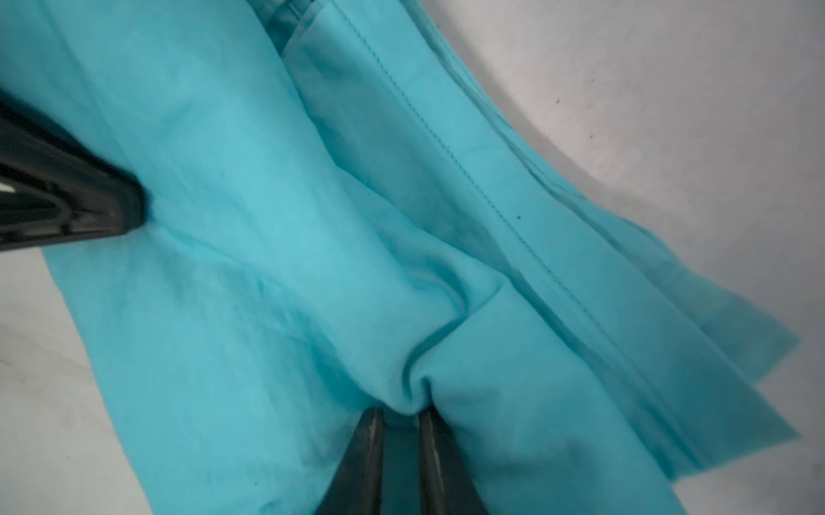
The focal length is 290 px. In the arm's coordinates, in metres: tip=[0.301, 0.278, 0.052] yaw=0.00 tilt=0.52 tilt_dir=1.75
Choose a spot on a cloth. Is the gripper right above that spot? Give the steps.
Cloth: pixel (439, 252)
Spot straight below the gripper: (406, 415)
Error right in the image ≈ 0.011 m
Error up in the image ≈ 0.052 m
Image right, in the arm's axes = (cos(yaw), sin(yaw)) = (cos(0.00), sin(0.00)) = (1.000, 0.000)
Image up, in the arm's axes = (-sin(yaw), cos(yaw)) = (0.000, 1.000)
Move = error right × image right + error up × image up = 0.011 × (1.000, 0.000) + 0.052 × (0.000, 1.000) = (0.011, 0.052) m
Goal = tip + move = (0.301, 0.278) + (0.011, 0.052) = (0.312, 0.330) m
Length of the move = √(0.011² + 0.052²) = 0.053 m
Lined up (within 0.02 m)? 0.053 ≥ 0.02, so no
